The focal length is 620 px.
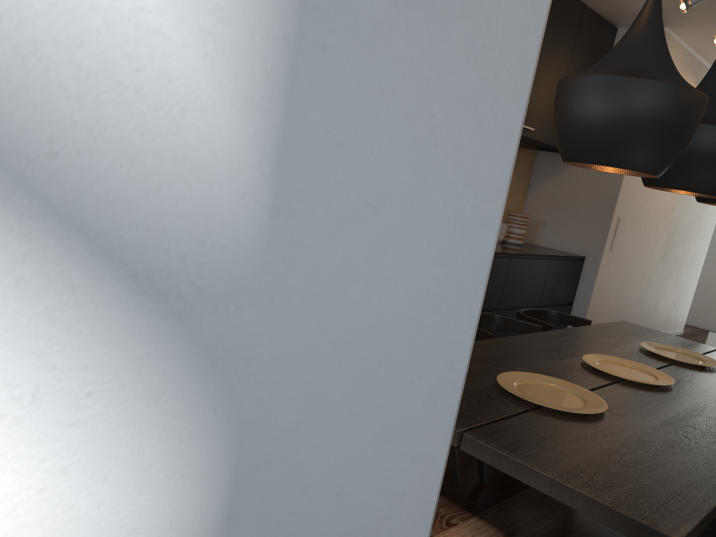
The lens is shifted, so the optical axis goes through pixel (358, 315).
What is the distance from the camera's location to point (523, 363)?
7.75 ft

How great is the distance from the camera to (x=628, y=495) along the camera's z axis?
1.41 metres

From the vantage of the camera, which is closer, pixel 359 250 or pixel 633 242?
pixel 359 250

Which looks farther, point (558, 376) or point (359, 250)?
point (558, 376)

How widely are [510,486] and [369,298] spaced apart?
2831 millimetres

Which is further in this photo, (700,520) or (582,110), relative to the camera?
(582,110)

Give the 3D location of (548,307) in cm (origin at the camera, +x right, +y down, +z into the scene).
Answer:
(160, -6, 520)

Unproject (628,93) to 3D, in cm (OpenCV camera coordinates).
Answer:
(71, -58, 162)

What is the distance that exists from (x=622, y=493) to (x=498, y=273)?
10.4 feet

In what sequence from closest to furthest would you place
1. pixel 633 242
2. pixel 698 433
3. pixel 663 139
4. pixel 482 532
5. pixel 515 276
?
pixel 663 139 → pixel 698 433 → pixel 482 532 → pixel 515 276 → pixel 633 242

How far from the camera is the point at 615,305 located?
588cm

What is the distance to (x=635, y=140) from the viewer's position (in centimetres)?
166

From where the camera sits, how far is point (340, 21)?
0.61 feet

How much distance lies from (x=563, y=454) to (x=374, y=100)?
1.52 meters

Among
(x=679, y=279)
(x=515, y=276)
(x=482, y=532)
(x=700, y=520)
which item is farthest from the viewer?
(x=679, y=279)

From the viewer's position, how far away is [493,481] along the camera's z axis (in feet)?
9.43

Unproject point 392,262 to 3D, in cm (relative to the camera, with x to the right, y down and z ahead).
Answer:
(1, -2, 24)

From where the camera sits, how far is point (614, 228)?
17.6 feet

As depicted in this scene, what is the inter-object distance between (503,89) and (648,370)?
2.60 metres

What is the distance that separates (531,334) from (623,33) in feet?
11.7

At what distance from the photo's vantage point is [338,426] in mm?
242

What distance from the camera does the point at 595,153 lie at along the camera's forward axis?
1.72 meters

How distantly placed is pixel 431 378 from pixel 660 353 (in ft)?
10.1
